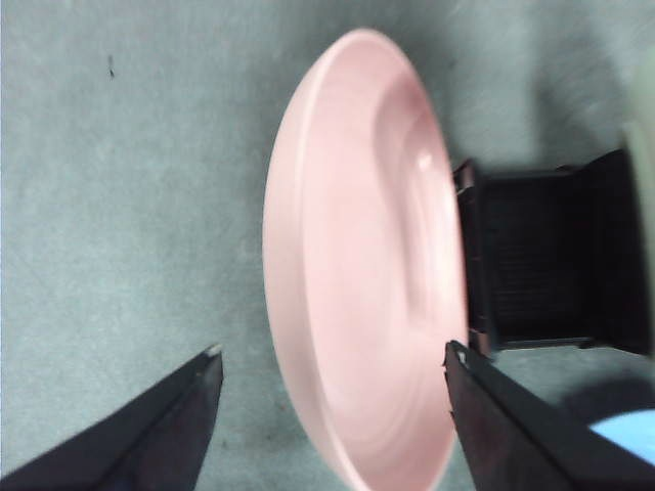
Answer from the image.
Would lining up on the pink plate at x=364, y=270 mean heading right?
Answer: yes
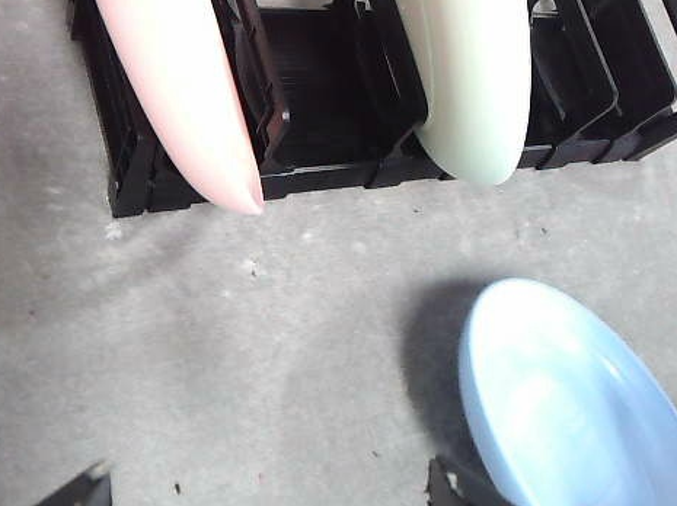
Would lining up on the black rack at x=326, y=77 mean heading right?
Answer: yes
